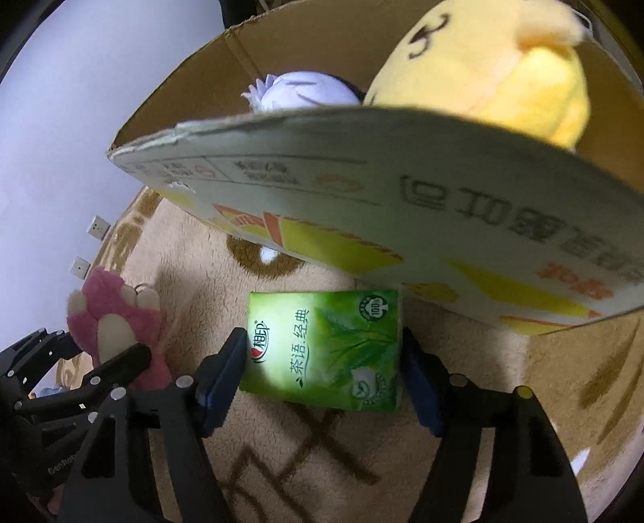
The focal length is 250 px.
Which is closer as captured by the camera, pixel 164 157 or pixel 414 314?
pixel 164 157

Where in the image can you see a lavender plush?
(306, 91)

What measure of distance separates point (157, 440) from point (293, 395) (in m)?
0.14

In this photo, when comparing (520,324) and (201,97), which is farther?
(201,97)

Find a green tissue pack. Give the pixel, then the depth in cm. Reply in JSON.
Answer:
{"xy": [322, 346], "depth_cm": 9.9}

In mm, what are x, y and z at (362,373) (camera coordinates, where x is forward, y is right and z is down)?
(92, 17, 42)

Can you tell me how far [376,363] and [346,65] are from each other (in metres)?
0.19

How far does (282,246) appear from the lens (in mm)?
123

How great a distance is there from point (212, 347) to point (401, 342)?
0.368ft

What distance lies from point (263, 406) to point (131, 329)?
0.307 ft

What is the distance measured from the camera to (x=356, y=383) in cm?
9.1

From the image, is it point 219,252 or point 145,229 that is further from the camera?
point 145,229

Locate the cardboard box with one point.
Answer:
[362, 193]

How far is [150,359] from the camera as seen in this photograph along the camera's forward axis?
12.0cm

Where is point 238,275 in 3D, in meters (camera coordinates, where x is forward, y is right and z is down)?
(0.156, -0.054, 0.006)

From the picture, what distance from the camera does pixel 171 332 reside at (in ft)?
0.51

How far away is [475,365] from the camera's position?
9.2cm

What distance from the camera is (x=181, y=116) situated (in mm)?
123

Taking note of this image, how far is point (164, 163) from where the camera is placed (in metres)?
0.07

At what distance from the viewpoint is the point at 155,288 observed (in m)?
0.18
